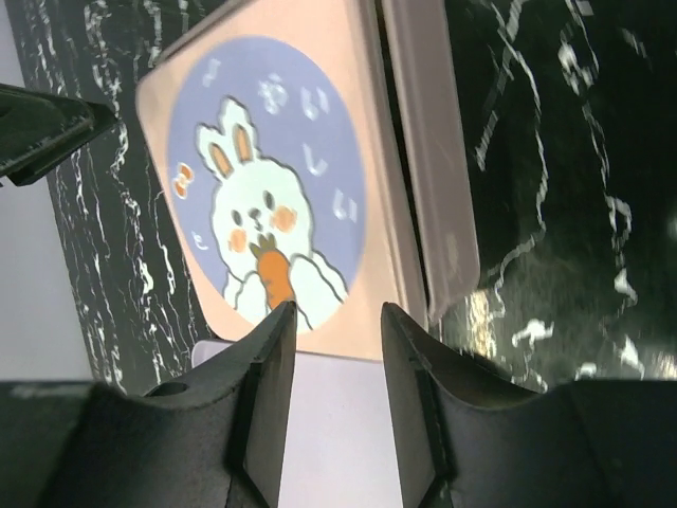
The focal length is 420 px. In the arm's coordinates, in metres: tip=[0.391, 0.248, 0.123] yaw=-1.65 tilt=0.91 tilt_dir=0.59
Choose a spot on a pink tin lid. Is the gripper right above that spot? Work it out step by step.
Pink tin lid: pixel (317, 275)
Going straight down, the gripper lands at: (395, 288)
Error right in the picture ≈ -0.047 m
Error up in the picture ≈ -0.002 m
Picture right, in the arm's axes = (cos(yaw), sin(yaw)) = (cos(-1.65), sin(-1.65)) = (-0.079, -0.997)
Picture up, in the arm's axes = (-sin(yaw), cos(yaw)) = (0.997, -0.079)
Move = error right × picture right + error up × picture up = -0.047 × (-0.079, -0.997) + (-0.002) × (0.997, -0.079) = (0.002, 0.047) m
Target = tip + move = (0.391, 0.248) + (0.002, 0.047) = (0.393, 0.295) m
Length of the move = √(0.002² + 0.047²) = 0.047 m
Lined up (within 0.02 m)? 0.047 ≥ 0.02, so no
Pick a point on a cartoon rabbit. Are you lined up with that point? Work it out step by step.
Cartoon rabbit: pixel (259, 238)
Going straight down, the gripper lands at: (395, 288)
Error right in the picture ≈ -0.092 m
Error up in the picture ≈ 0.013 m
Picture right, in the arm's axes = (cos(yaw), sin(yaw)) = (cos(-1.65), sin(-1.65)) = (-0.079, -0.997)
Picture up, in the arm's axes = (-sin(yaw), cos(yaw)) = (0.997, -0.079)
Move = error right × picture right + error up × picture up = -0.092 × (-0.079, -0.997) + 0.013 × (0.997, -0.079) = (0.020, 0.091) m
Target = tip + move = (0.391, 0.248) + (0.020, 0.091) = (0.411, 0.339) m
Length of the move = √(0.020² + 0.091²) = 0.093 m
Lined up (within 0.02 m)? 0.093 ≥ 0.02, so no
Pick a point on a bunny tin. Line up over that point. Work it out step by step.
Bunny tin: pixel (425, 159)
Going straight down, the gripper lands at: (395, 288)
Error right in the picture ≈ 0.003 m
Error up in the picture ≈ 0.054 m
Picture right, in the arm's axes = (cos(yaw), sin(yaw)) = (cos(-1.65), sin(-1.65)) = (-0.079, -0.997)
Picture up, in the arm's axes = (-sin(yaw), cos(yaw)) = (0.997, -0.079)
Move = error right × picture right + error up × picture up = 0.003 × (-0.079, -0.997) + 0.054 × (0.997, -0.079) = (0.054, -0.007) m
Target = tip + move = (0.391, 0.248) + (0.054, -0.007) = (0.445, 0.241) m
Length of the move = √(0.054² + (-0.007)²) = 0.054 m
Lined up already (within 0.02 m)? 0.054 ≥ 0.02, so no
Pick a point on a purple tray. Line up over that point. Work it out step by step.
Purple tray: pixel (333, 434)
Going straight down, the gripper lands at: (395, 288)
Error right in the picture ≈ -0.096 m
Error up in the picture ≈ -0.151 m
Picture right, in the arm's axes = (cos(yaw), sin(yaw)) = (cos(-1.65), sin(-1.65)) = (-0.079, -0.997)
Picture up, in the arm's axes = (-sin(yaw), cos(yaw)) = (0.997, -0.079)
Move = error right × picture right + error up × picture up = -0.096 × (-0.079, -0.997) + (-0.151) × (0.997, -0.079) = (-0.143, 0.108) m
Target = tip + move = (0.391, 0.248) + (-0.143, 0.108) = (0.248, 0.356) m
Length of the move = √((-0.143)² + 0.108²) = 0.179 m
Lined up already (within 0.02 m)? 0.179 ≥ 0.02, so no
